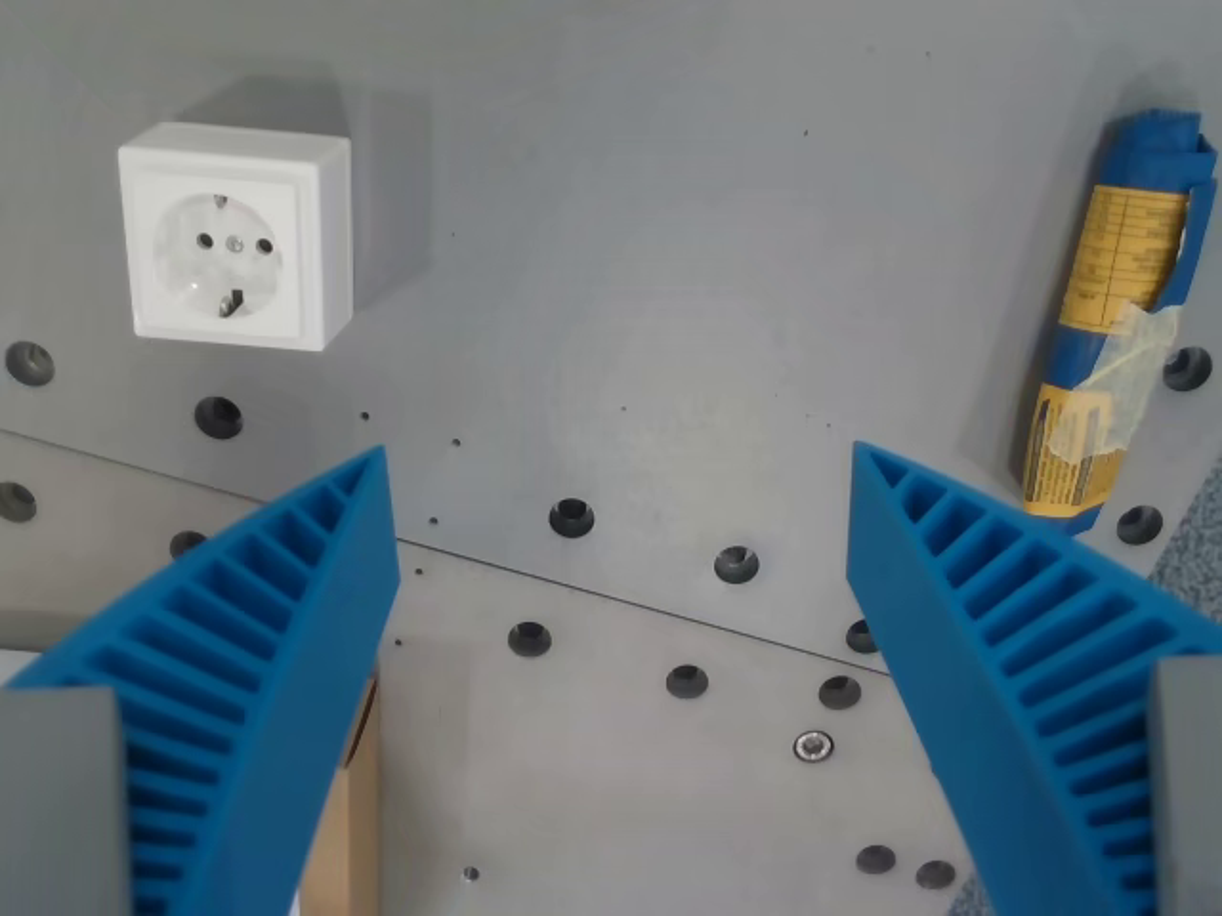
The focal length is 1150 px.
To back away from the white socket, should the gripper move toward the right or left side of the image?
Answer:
right
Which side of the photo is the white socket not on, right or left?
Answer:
right
